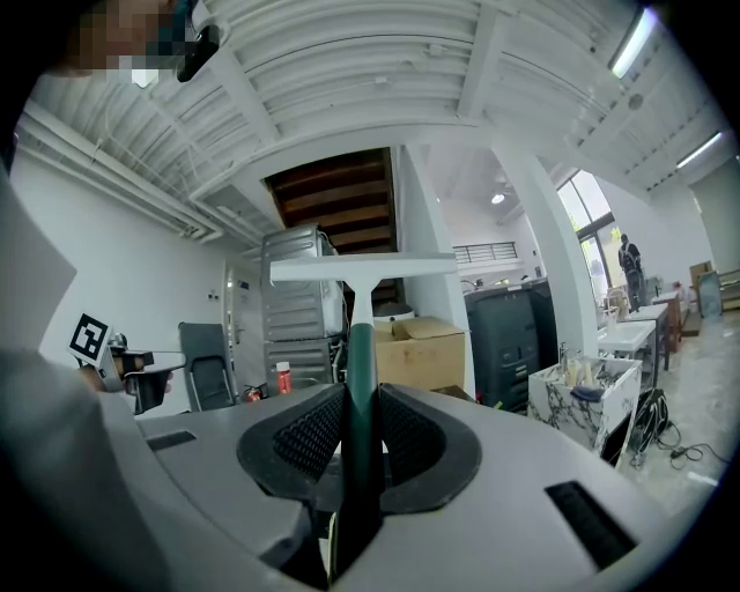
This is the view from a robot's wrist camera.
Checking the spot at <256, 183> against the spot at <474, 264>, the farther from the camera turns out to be the spot at <474, 264>.
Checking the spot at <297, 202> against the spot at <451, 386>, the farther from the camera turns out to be the spot at <297, 202>.
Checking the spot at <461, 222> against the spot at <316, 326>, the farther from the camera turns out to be the spot at <461, 222>.
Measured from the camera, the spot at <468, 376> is three feet away.
